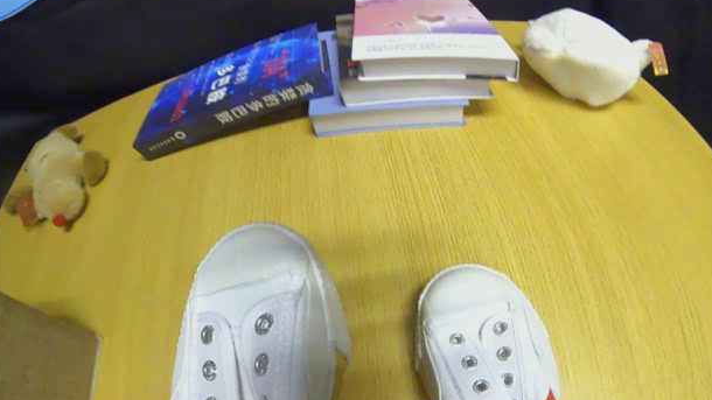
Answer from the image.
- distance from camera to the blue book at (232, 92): 17 inches
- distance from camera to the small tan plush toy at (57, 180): 17 inches
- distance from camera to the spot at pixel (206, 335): 5 inches
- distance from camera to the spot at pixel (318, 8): 25 inches
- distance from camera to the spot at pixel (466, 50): 14 inches
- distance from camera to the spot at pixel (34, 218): 17 inches
